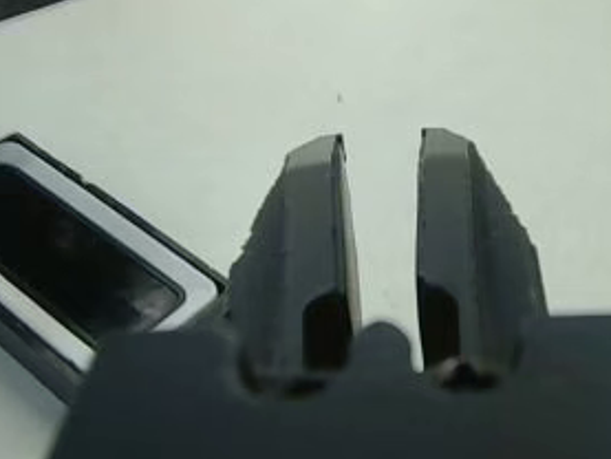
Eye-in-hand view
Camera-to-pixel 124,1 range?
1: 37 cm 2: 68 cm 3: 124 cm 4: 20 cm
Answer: 1
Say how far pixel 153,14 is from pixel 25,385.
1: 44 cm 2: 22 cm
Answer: 2
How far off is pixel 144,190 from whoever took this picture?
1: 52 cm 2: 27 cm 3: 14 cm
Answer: 2
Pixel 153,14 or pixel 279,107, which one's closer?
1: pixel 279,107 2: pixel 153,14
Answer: 1
